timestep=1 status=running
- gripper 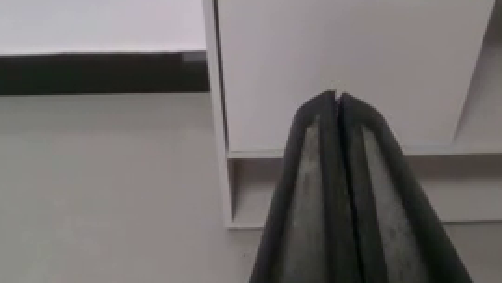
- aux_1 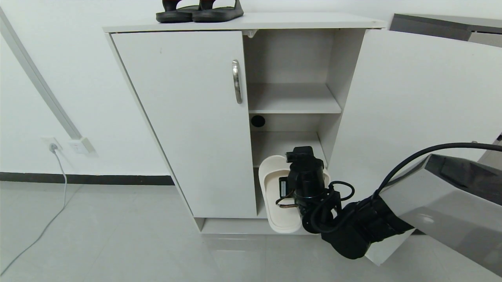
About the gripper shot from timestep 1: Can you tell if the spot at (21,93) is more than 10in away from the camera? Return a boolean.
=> True
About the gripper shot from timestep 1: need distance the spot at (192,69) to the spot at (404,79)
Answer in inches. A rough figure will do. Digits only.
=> 14
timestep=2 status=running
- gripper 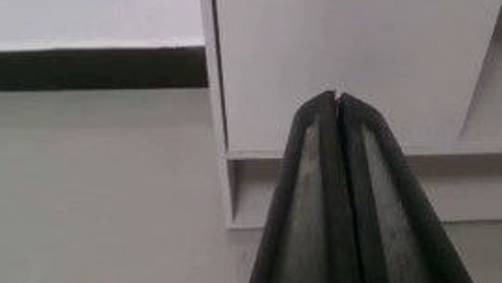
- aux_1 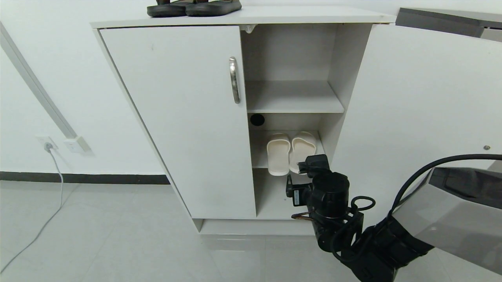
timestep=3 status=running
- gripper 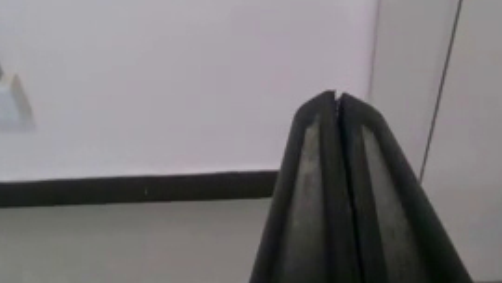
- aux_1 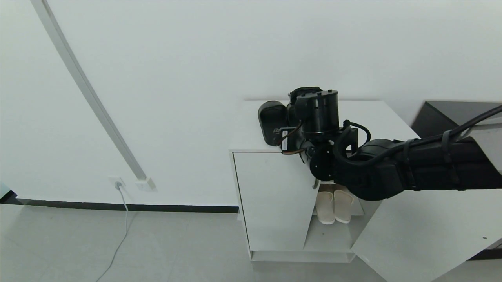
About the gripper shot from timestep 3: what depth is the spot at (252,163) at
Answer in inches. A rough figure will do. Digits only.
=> 38
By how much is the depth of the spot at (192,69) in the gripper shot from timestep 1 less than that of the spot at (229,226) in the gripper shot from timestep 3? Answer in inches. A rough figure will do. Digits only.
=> 7
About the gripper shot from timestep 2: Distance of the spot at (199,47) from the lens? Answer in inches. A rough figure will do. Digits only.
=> 31
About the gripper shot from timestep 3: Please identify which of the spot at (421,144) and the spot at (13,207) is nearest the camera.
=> spot at (421,144)
